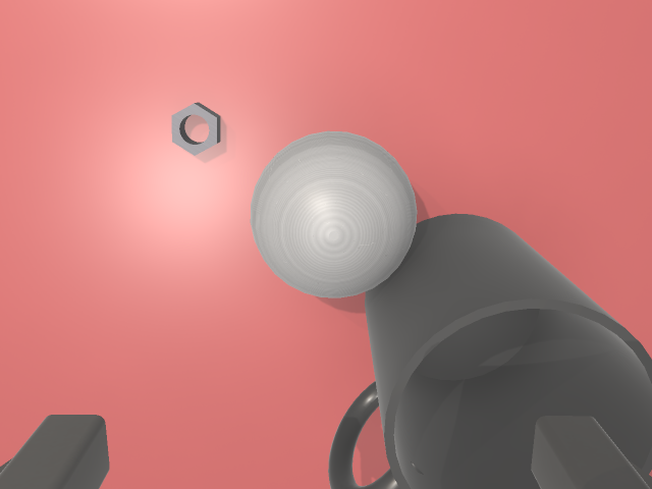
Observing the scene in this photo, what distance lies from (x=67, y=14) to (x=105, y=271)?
11.4cm

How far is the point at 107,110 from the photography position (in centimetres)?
27.4

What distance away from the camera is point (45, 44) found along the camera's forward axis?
267 mm

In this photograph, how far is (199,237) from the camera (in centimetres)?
28.9

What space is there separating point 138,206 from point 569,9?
0.207 meters

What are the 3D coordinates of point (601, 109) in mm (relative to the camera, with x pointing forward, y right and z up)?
(273, 121, 59)

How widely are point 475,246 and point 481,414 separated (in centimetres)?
8.4

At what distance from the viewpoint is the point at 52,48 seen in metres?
0.267

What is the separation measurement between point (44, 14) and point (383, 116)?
0.151m

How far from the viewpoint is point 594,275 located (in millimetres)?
293

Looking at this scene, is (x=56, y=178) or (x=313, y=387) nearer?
(x=56, y=178)

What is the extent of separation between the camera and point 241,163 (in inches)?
11.02

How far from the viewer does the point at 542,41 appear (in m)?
0.265

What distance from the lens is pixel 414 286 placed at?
22.2cm

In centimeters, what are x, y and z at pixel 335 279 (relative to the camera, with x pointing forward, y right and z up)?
(22.9, 0.4, -1.3)

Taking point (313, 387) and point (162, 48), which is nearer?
point (162, 48)

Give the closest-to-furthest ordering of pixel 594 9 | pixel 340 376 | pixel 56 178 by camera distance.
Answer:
pixel 594 9, pixel 56 178, pixel 340 376
